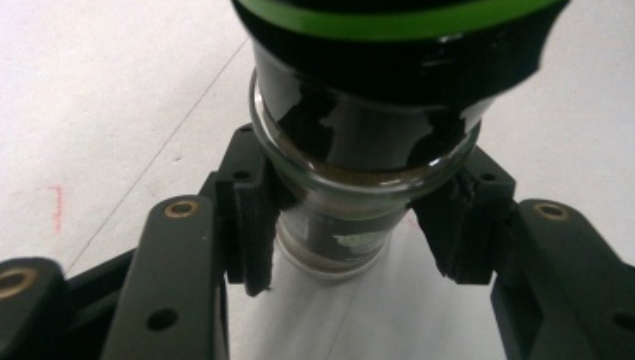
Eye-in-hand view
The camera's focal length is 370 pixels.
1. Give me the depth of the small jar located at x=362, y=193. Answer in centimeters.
About 6.2 centimeters.
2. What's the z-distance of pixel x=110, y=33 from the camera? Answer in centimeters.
About 17.5 centimeters.
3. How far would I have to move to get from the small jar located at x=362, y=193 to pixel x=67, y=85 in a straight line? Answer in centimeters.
About 15.8 centimeters.
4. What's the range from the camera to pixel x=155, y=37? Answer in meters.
About 0.176 meters.
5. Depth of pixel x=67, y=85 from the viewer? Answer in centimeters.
About 16.2 centimeters.
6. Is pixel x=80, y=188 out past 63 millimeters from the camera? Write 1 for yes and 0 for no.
1
